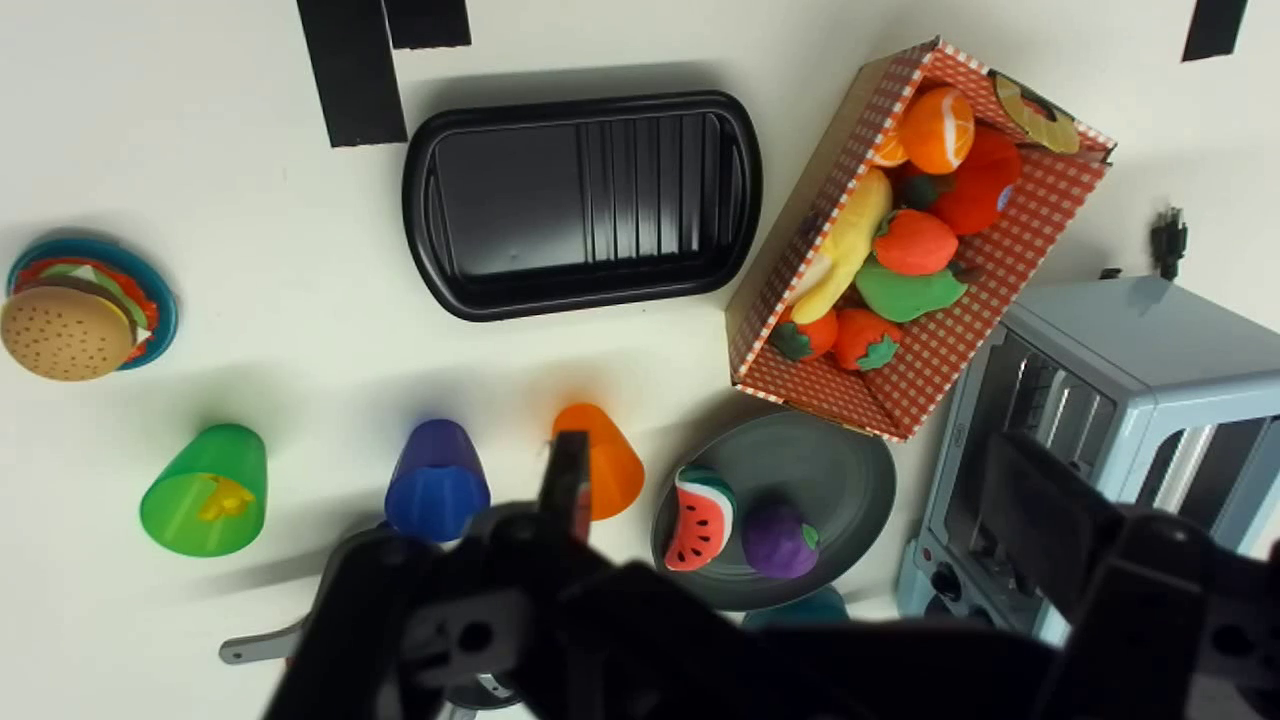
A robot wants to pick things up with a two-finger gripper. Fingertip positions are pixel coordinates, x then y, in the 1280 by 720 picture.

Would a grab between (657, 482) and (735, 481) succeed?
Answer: Yes

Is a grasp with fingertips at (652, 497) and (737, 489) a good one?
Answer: Yes

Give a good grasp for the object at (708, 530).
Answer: [[649, 494], [740, 494]]

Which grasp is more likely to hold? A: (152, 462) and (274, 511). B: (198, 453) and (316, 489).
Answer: A

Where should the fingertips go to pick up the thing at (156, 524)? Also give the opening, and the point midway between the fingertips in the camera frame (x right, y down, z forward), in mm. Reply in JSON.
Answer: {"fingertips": [[147, 471], [278, 504]], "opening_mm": 90, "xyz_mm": [-318, 94, 547]}

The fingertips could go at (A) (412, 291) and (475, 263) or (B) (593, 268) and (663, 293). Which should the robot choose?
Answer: A

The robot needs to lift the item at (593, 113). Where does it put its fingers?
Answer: [[604, 318], [605, 247]]

